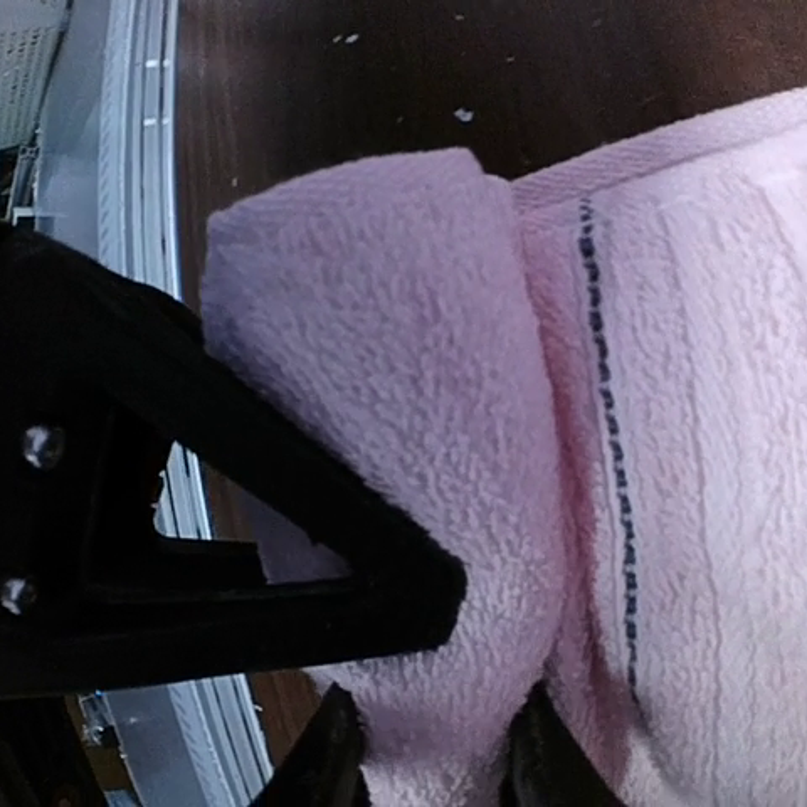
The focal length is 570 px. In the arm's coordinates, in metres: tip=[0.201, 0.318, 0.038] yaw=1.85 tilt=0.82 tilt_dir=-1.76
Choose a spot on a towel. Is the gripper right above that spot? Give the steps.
Towel: pixel (646, 374)
Where the gripper would land: (434, 705)
Gap right in the picture ≈ 0.029 m
Gap up in the picture ≈ 0.058 m
Picture right, in the arm's axes = (cos(yaw), sin(yaw)) = (cos(1.85), sin(1.85)) = (-0.276, 0.961)
Picture up, in the arm's axes = (-sin(yaw), cos(yaw)) = (-0.961, -0.276)
Move = gap right × picture right + gap up × picture up = 0.029 × (-0.276, 0.961) + 0.058 × (-0.961, -0.276) = (-0.064, 0.012) m
Target = tip + move = (0.201, 0.318) + (-0.064, 0.012) = (0.137, 0.330) m
Length of the move = √((-0.064)² + 0.012²) = 0.065 m
Lined up (within 0.02 m)? 0.065 ≥ 0.02, so no
